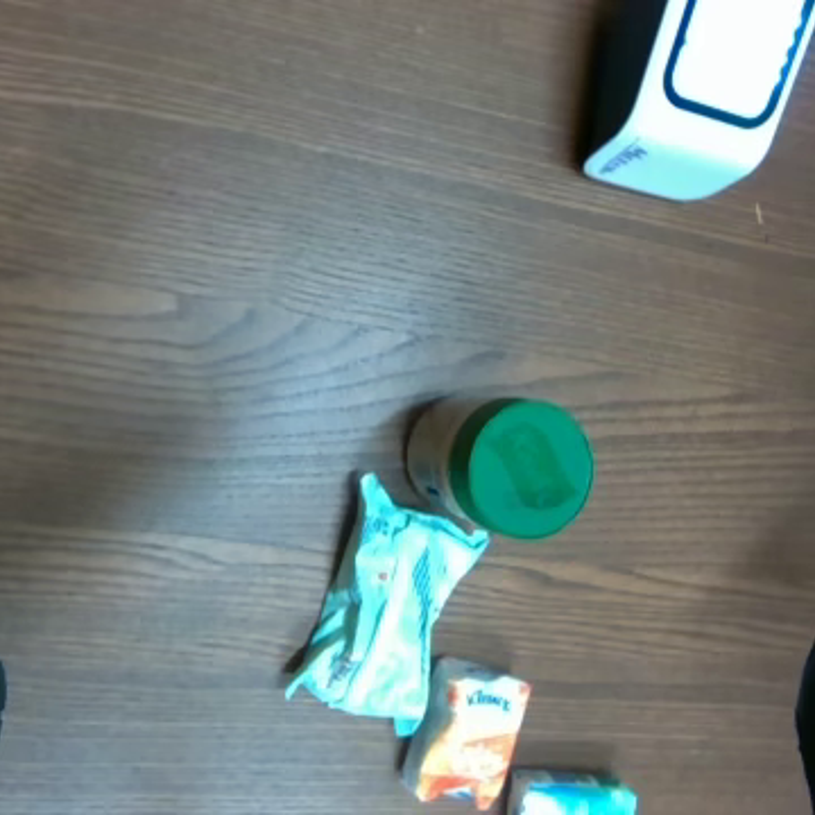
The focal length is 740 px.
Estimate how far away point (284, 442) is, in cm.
39.3
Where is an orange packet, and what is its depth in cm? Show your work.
Position in the image: (460, 750)
Edges: (422, 723), (512, 753)
Size in the image = √((512 − 422)² + (753 − 723)²) = 95 px
Real size ≈ 5.3 cm
Distance from the camera = focal length × real size ÷ size in the image = 740 × 5.3 ÷ 95 = 41.3 cm
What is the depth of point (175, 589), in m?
0.380
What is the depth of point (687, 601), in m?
0.469
